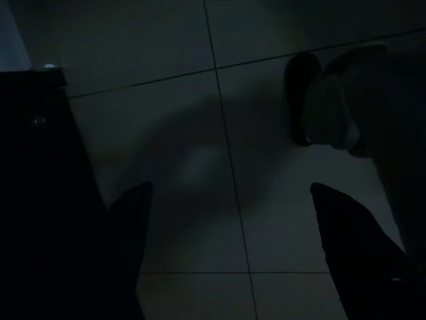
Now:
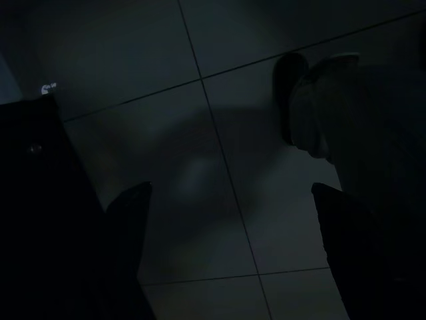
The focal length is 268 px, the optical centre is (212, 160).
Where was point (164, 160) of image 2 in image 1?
[168, 147]
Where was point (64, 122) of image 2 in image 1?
[69, 99]
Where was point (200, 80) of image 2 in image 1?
[214, 70]
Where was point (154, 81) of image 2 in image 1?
[166, 66]
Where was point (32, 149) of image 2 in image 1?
[35, 121]
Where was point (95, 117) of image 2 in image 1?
[102, 97]
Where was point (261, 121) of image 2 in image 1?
[270, 117]
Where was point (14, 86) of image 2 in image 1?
[24, 55]
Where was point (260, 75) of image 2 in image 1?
[274, 71]
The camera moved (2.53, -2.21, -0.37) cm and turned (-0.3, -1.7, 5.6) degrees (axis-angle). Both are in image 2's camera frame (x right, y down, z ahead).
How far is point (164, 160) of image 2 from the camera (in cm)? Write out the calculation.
Match in image 1: (168, 147)
Lens distortion: small
Without the rotation = (168, 147) rotated by (0.3, 1.7, -5.6) degrees = (175, 150)
Parallax in x = 175 - 164 = 11 px
Pixels from centre = 175 - 212 = -37 px
Depth = (focal length * move right - pixels from centre * move ahead) / parallax = (268 * 2.53 - (-37) * (-0.37)) / 11 = (678.04 - 13.69) / 11 = 664.35 / 11 = 60.4 cm
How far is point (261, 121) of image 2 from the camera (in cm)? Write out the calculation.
Match in image 1: (270, 117)
Lens distortion: small
Without the rotation = (270, 117) rotated by (0.3, 1.7, -5.6) degrees = (274, 109)
Parallax in x = 274 - 261 = 13 px
Pixels from centre = 274 - 212 = 62 px
Depth = (focal length * move right - pixels from centre * move ahead) / parallax = (268 * 2.53 - 62 * (-0.37)) / 13 = (678.04 - (-22.94)) / 13 = 700.98 / 13 = 53.9 cm
